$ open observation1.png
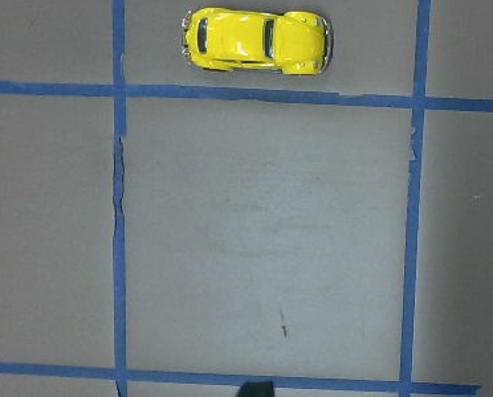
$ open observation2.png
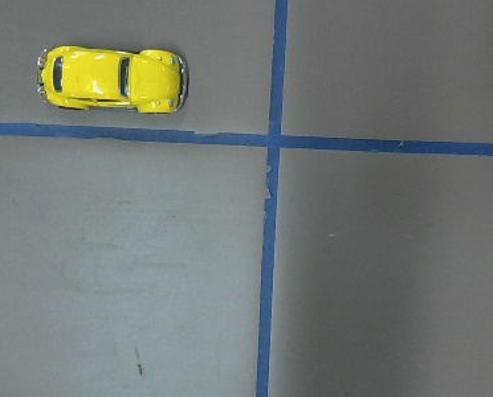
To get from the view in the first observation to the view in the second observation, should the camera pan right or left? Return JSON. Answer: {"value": "right"}
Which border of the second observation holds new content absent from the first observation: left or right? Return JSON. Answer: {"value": "right"}
